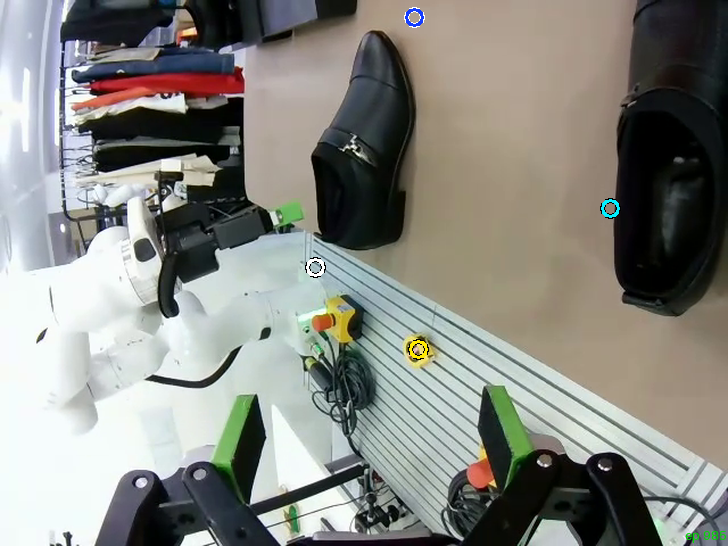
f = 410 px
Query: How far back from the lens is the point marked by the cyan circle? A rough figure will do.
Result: 29 cm
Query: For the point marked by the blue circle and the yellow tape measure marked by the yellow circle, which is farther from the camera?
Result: the yellow tape measure marked by the yellow circle
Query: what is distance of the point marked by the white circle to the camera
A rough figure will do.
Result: 108 cm
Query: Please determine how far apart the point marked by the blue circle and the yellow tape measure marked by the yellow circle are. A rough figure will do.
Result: 54 cm
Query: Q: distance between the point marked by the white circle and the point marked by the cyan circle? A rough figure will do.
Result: 86 cm
